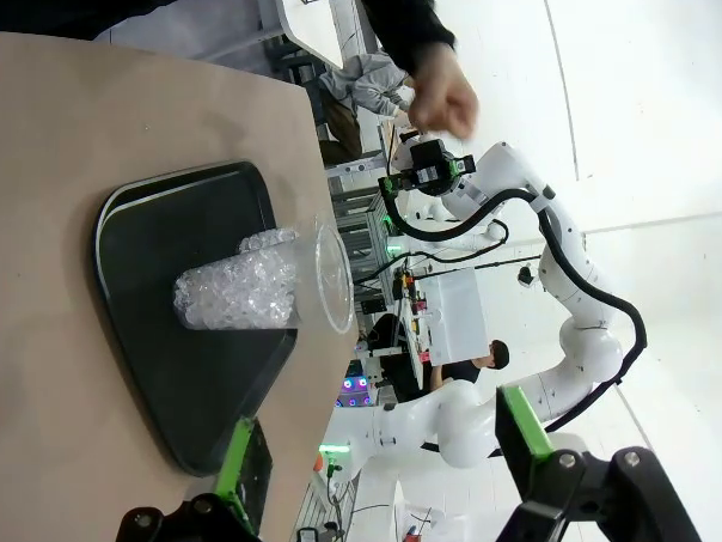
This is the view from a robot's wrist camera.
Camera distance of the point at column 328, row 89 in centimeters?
285
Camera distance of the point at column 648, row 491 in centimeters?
8
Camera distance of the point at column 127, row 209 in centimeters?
32
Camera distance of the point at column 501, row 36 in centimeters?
320
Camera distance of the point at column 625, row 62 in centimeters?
299
